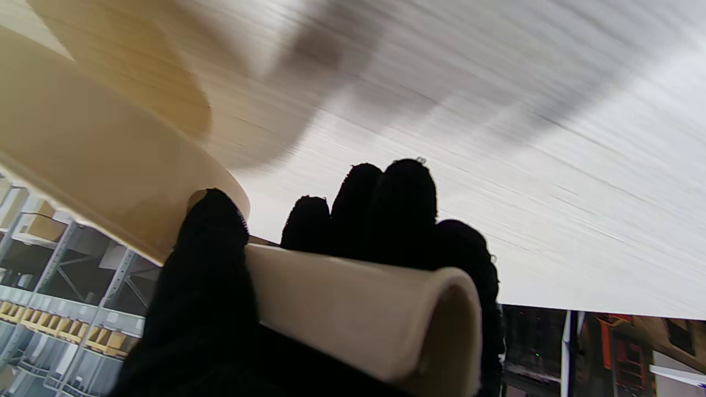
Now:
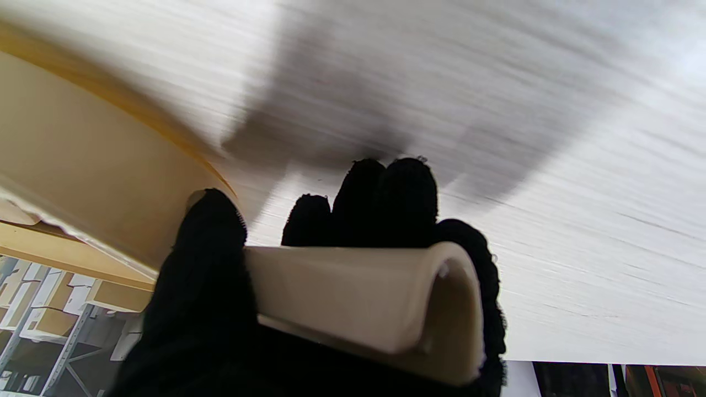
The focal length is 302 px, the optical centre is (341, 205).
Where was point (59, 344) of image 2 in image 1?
[50, 248]
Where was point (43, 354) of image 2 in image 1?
[35, 256]
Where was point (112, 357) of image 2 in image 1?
[101, 265]
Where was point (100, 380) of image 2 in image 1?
[89, 284]
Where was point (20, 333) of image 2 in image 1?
[12, 235]
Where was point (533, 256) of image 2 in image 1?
[466, 171]
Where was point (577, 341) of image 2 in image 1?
[524, 279]
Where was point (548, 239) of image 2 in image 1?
[476, 150]
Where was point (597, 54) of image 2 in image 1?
out of view
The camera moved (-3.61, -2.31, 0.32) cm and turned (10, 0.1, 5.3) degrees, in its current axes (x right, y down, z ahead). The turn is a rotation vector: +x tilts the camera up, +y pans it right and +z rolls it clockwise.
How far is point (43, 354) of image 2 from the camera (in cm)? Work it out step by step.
Same point in image 1: (35, 256)
Lens distortion: small
Corrected for the turn = (35, 256) rotated by (-10, -0.1, -5.3) degrees = (26, 343)
Disparity in x = 26 − 43 = -17 px
Pixels from centre = 26 − 341 = -315 px
Depth = (focal length × move right − pixels from centre × move ahead) / disparity = (302 × (-3.61) − (-315) × 0.32) / (-17) = (-1090.22 − (-100.8)) / (-17) = -989.42 / (-17) = 58.2 cm
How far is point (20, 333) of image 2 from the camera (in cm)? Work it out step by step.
Same point in image 1: (12, 235)
Lens distortion: too large to triangulate
Depth by eye ≈ 59.3 cm
